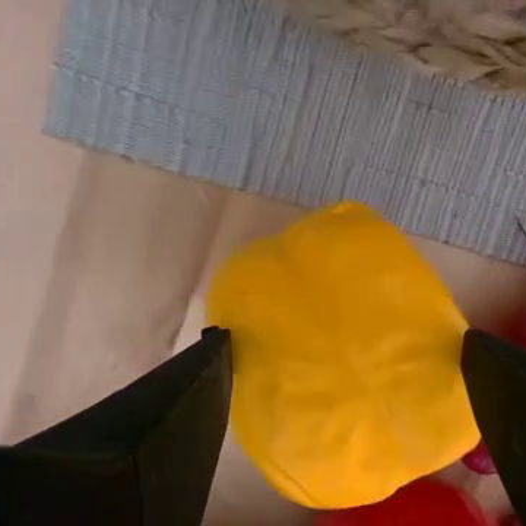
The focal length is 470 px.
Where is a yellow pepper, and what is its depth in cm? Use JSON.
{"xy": [330, 300], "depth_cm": 11.0}
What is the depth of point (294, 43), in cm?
14.3
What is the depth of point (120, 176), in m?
0.143
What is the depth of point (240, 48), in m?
0.140
